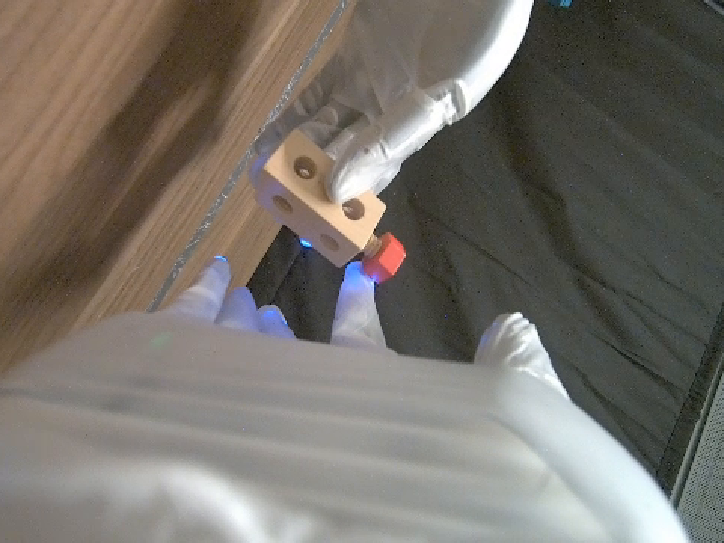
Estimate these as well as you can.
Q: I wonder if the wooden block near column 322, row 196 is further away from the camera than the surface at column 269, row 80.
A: No.
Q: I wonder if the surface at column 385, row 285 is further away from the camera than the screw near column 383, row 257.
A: Yes.
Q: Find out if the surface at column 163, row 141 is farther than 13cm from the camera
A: Yes.
